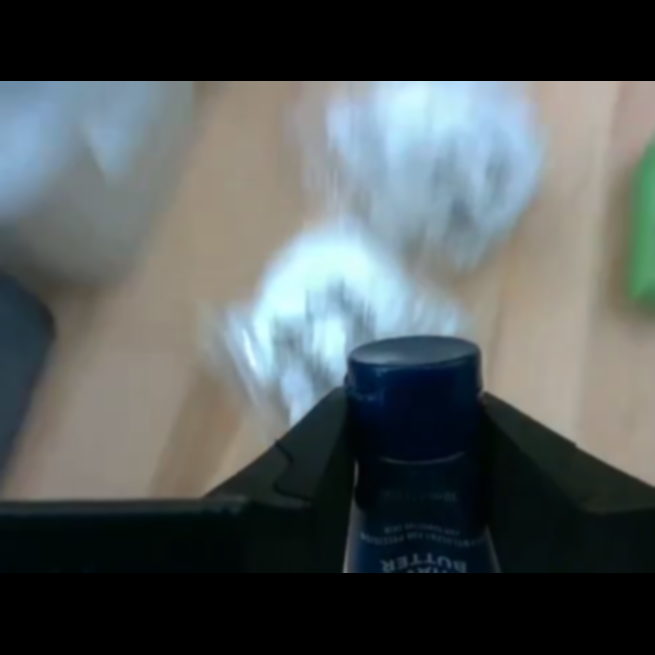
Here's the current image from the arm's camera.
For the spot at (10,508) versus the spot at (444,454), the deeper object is the spot at (444,454).
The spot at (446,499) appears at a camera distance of 8.4 centimetres.
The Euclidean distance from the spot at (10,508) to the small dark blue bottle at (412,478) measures 6.4 centimetres.
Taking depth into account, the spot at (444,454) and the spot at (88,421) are 17.5 centimetres apart.
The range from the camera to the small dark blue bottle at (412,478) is 8.4 centimetres.
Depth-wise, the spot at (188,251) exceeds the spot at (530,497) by 15.7 centimetres.
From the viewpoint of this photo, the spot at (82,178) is 23.4 centimetres away.
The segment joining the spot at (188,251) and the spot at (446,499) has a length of 18.1 centimetres.
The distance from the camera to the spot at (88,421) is 20.2 centimetres.
